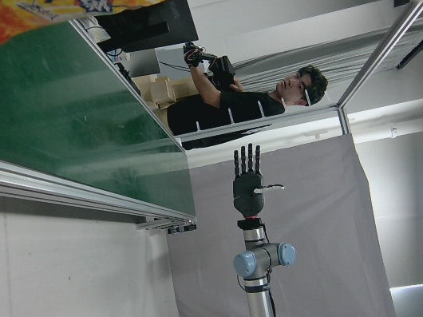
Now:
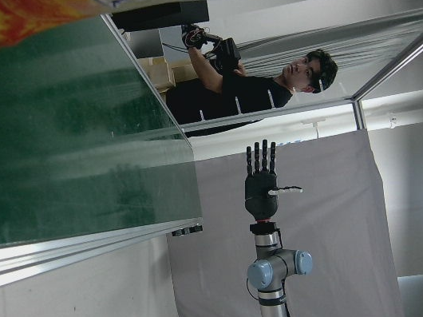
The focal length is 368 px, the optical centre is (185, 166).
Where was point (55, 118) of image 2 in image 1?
[33, 95]
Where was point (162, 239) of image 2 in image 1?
[161, 239]
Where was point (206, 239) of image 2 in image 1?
[204, 241]
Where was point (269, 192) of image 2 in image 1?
[254, 191]
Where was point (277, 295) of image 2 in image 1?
[261, 283]
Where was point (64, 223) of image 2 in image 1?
[37, 161]
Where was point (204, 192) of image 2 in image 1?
[201, 197]
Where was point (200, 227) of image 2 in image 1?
[194, 226]
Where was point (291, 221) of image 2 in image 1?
[283, 222]
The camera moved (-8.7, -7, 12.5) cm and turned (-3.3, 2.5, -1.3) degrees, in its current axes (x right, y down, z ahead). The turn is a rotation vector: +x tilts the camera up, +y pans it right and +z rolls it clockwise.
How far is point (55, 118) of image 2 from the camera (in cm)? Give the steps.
Match in image 1: (33, 95)
Lens distortion: small
Corrected for the turn = (33, 95) rotated by (3.3, -2.5, 1.3) degrees = (14, 67)
Shift in y = 67 − 118 = -51 px
Pixels from centre = 67 − 166 = -99 px
Depth = (focal length × move down − pixels from centre × move ahead) ÷ shift = (368 × (-7) − (-99) × 12.5) ÷ (-51) = (-2576 − (-1237.5)) ÷ (-51) = -1338.5 ÷ (-51) = 26.2 cm
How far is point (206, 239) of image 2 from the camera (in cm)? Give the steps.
Match in image 1: (204, 241)
Lens distortion: small
Corrected for the turn = (204, 241) rotated by (3.3, -2.5, 1.3) degrees = (186, 219)
Shift in x = 186 − 206 = -20 px
Pixels from centre = 186 − 185 = 1 px
Depth = (focal length × move right − pixels from centre × move ahead) ÷ shift = (368 × (-8.7) − 1 × 12.5) ÷ (-20) = (-3201.6 − 12.5) ÷ (-20) = -3214.1 ÷ (-20) = 160.7 cm
